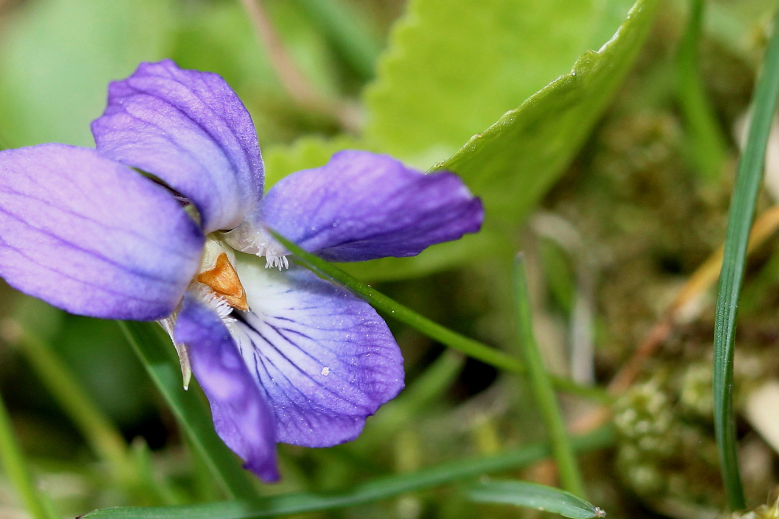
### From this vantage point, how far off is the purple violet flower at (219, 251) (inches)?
Its depth is about 2.3 inches.

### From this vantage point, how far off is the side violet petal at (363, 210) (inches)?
Its depth is about 2.0 inches.

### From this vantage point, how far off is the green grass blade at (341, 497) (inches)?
Its depth is about 2.4 inches.

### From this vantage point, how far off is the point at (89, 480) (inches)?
Its depth is about 3.1 inches.

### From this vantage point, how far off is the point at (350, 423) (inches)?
Its depth is about 2.2 inches.

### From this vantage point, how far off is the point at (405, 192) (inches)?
Its depth is about 2.0 inches.

